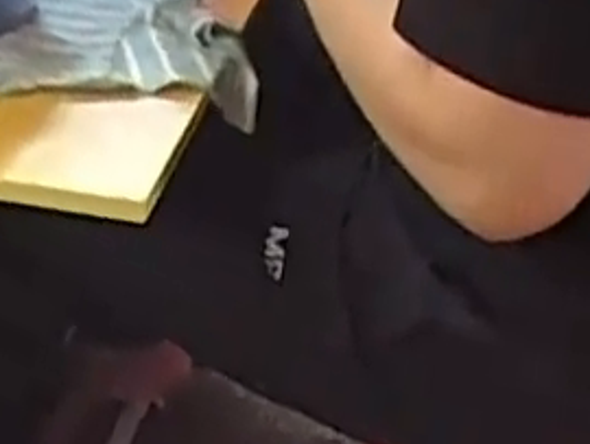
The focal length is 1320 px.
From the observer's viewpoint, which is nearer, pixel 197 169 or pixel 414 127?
pixel 414 127

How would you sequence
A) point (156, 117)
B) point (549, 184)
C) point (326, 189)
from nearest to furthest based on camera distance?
point (549, 184) → point (156, 117) → point (326, 189)

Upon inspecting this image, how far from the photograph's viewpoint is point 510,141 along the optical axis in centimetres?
60.0

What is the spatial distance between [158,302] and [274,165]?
0.140m

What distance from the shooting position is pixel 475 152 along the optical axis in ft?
2.001

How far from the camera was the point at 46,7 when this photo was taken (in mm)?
813

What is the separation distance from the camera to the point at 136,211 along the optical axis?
0.633m

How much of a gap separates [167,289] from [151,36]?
163 mm

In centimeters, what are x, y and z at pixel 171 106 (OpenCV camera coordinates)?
(-6.7, -6.3, 71.5)

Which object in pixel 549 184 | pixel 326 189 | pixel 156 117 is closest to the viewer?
pixel 549 184

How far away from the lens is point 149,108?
71.0 centimetres

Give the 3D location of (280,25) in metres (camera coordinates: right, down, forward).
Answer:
(-0.008, -0.110, 0.736)

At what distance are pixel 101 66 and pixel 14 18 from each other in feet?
0.339

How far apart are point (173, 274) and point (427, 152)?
241mm

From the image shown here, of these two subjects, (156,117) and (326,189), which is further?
(326,189)

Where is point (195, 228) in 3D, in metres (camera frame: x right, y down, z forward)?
(-0.058, 0.004, 0.771)

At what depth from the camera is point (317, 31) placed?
0.716 metres

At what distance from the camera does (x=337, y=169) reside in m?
0.766

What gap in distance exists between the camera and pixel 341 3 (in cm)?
69.4

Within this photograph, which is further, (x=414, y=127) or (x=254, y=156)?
(x=254, y=156)

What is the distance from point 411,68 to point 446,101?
2.4 centimetres

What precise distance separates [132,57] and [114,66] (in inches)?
0.78

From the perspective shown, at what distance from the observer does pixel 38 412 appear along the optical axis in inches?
39.31
